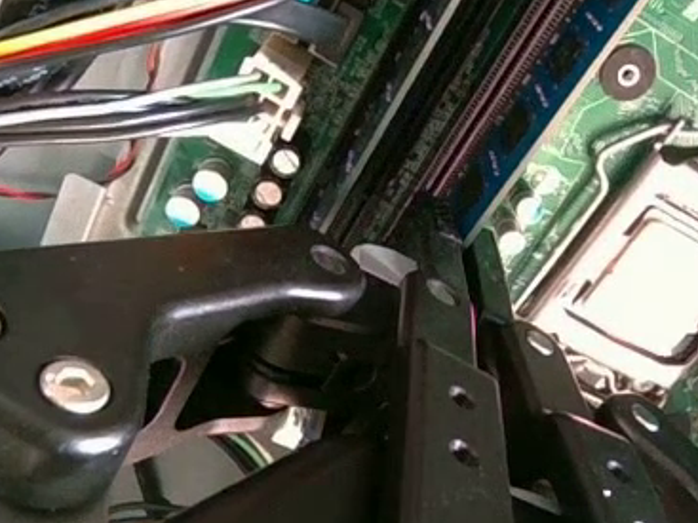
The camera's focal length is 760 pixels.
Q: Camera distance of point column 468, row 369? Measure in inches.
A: 4.1 inches
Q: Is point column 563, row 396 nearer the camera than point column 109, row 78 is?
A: yes
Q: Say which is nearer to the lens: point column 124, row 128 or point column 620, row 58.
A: point column 124, row 128
